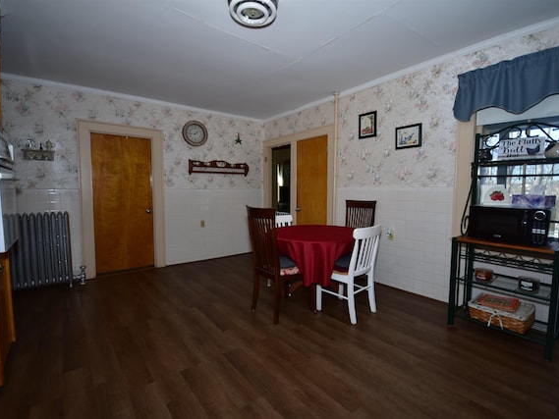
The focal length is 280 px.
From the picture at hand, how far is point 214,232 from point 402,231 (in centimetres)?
302

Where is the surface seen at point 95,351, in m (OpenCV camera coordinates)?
(-1.36, 1.06, 2.15)

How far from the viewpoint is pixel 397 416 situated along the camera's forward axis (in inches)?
58.5

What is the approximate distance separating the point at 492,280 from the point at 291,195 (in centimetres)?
302

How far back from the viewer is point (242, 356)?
206 cm

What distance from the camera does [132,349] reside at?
2.16 meters

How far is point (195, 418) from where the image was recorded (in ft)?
4.95

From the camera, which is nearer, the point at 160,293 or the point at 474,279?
the point at 474,279

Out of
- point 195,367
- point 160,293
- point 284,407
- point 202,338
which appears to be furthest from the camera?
point 160,293

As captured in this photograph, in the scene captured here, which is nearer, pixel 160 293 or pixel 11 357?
pixel 11 357

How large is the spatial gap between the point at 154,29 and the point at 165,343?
8.28 ft

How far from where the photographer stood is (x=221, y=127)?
488 centimetres

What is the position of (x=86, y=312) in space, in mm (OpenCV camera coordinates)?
(-1873, 1006, 2812)

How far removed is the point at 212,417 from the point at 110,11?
2768mm

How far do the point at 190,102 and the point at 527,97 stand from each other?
401 centimetres

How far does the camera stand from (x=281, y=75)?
10.7ft

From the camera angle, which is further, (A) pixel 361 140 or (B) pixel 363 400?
(A) pixel 361 140

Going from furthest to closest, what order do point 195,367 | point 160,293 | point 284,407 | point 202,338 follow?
point 160,293
point 202,338
point 195,367
point 284,407

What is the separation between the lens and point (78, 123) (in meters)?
3.67

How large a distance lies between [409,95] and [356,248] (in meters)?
1.90

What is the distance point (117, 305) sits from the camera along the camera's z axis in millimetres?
2969

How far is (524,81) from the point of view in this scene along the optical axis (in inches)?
88.8

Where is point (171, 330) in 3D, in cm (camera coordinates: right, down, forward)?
(-92, 104, 245)
